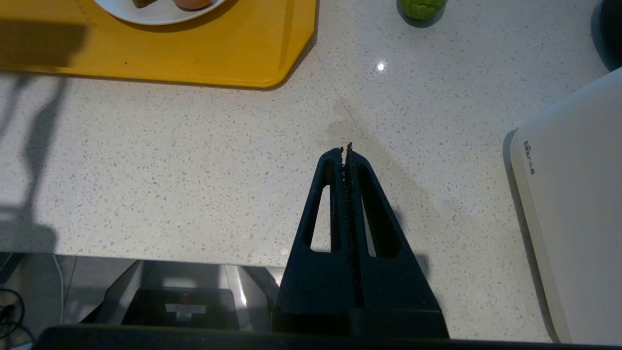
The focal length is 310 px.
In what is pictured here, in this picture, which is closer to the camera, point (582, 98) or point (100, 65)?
point (582, 98)

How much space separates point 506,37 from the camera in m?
0.395

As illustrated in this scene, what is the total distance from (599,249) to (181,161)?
0.375 m

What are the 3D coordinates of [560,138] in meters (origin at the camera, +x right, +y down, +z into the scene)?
(0.211, -0.032, 0.263)

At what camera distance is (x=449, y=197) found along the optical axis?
0.333m

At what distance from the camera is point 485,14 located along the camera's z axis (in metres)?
0.403

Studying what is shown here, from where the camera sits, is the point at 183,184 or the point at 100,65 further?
the point at 100,65

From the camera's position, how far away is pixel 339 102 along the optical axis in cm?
35.9

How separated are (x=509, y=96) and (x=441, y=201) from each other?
0.161 meters

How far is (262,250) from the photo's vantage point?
310 mm

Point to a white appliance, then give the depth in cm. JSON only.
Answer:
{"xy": [573, 218], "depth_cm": 25.8}

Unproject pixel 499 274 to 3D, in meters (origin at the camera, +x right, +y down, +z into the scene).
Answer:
(0.188, 0.100, 0.312)

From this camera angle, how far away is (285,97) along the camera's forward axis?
0.357 meters

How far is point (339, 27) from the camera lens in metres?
0.389

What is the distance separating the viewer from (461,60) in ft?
1.255

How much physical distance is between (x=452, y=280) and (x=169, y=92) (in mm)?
359

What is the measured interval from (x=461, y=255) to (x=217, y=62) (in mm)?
339

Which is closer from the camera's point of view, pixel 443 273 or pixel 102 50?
pixel 443 273
